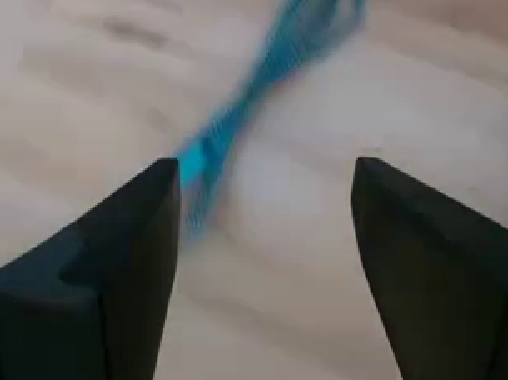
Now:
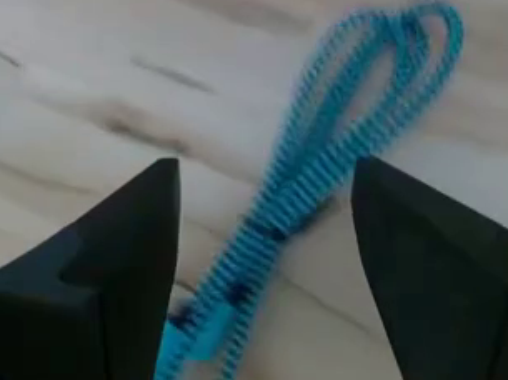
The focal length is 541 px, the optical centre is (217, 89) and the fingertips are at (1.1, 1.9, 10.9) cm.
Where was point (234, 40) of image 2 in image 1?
out of view
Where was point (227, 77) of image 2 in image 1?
[193, 3]
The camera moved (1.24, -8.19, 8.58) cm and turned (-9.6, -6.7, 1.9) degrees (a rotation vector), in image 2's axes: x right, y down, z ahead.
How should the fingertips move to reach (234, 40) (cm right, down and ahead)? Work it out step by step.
Match in image 1: out of view, so can't triangulate
Estimated depth ≈ 16.8 cm
Right of the camera = (x - centre x) · depth / focal length = (234 - 217) · 16.8 / 541 = 0.5 cm
Down from the camera = (y - centre y) · depth / focal length = (40 - 89) · 16.8 / 541 = -1.5 cm
Offset = (right, down, depth) - fingertips = (0.5, -1.5, 16.8) - (1.1, 1.9, 10.9) = (-0.6, -3.4, 5.9) cm
Between the fingers? no
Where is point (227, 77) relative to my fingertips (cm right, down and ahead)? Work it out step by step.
Match in image 1: (193, 3)
Lens distortion: small
With the camera's turn undone = (193, 3) rotated by (9.6, 6.7, -1.9) degrees = (252, -94)
Disparity in y = -94 - 77 = -171 px
Pixels from centre = -94 - 89 = -183 px
Depth = (focal length · move down - pixels from centre · move ahead) / disparity = (541 · (-8.19) - (-183) · 8.58) / (-171) = (-4430.79 - (-1570.14)) / (-171) = -2860.65 / (-171) = 16.7 cm
Right of the camera = (x - centre x) · depth / focal length = (227 - 217) · 16.7 / 541 = 0.3 cm
Down from the camera = (y - centre y) · depth / focal length = (77 - 89) · 16.7 / 541 = -0.4 cm
Offset = (right, down, depth) - fingertips = (0.3, -0.4, 16.7) - (1.1, 1.9, 10.9) = (-0.8, -2.3, 5.8) cm
Between the fingers? no
